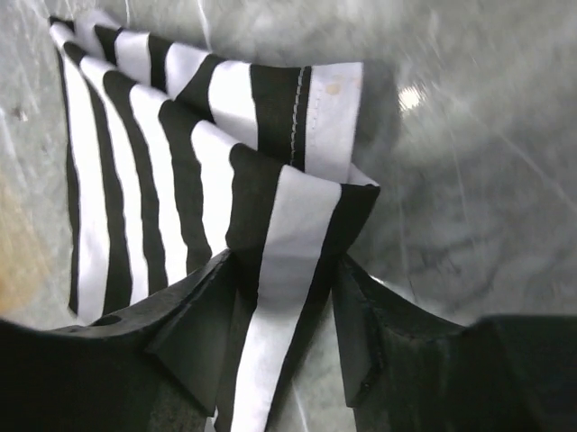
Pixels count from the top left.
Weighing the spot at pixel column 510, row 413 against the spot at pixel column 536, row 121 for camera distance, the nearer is the spot at pixel column 510, row 413.
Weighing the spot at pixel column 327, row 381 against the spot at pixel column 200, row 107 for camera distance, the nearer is the spot at pixel column 200, row 107.
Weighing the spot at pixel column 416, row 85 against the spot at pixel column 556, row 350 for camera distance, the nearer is the spot at pixel column 556, row 350.
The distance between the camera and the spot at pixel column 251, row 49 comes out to 14.5cm.
